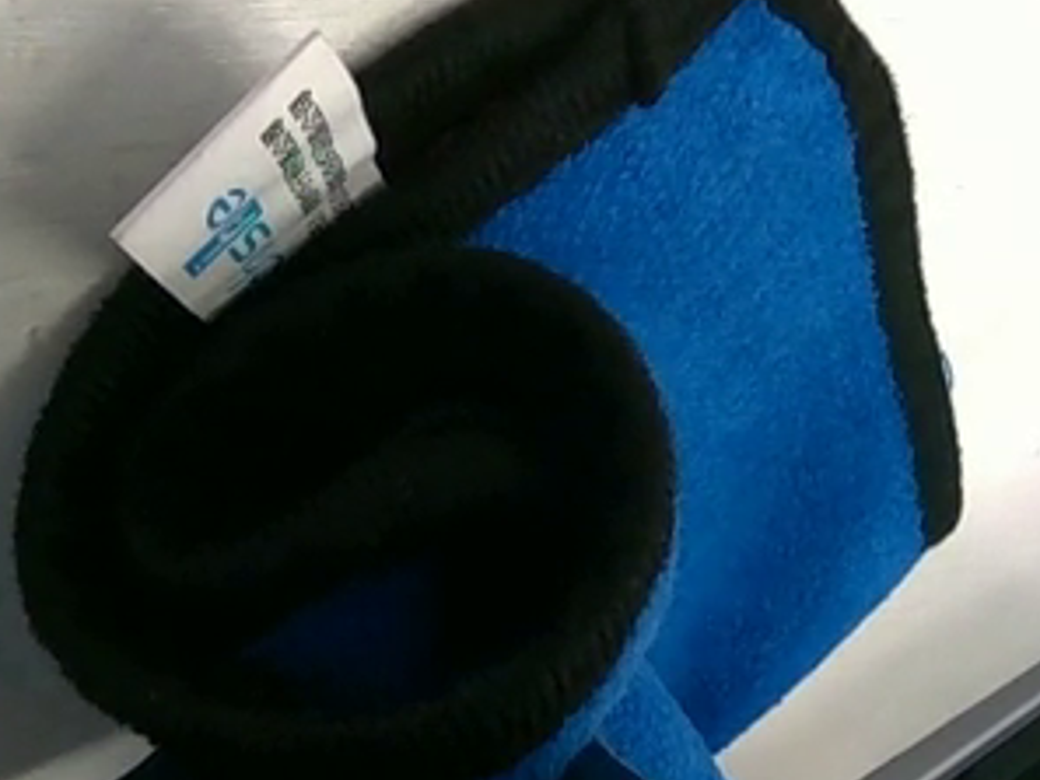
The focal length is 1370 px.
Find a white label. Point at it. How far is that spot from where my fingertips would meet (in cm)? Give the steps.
Where the fingertips would meet: at (398, 656), depth ≈ 14.8 cm
White label: at (285, 166), depth ≈ 11.6 cm
Forward = object depth - fingertip depth = 11.6 - 14.8 = -3.2 cm
Right of the fingertips ≈ -0.8 cm
Down from the fingertips ≈ -4.7 cm
Straight-line distance = √(forward² + right² + down²) = √((-3.2)² + (-0.8)² + (-4.7)²) = 5.7 cm
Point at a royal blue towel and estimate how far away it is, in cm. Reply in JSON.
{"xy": [558, 456], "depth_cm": 11.5}
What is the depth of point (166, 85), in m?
0.109
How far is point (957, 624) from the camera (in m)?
0.322
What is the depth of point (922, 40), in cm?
17.6
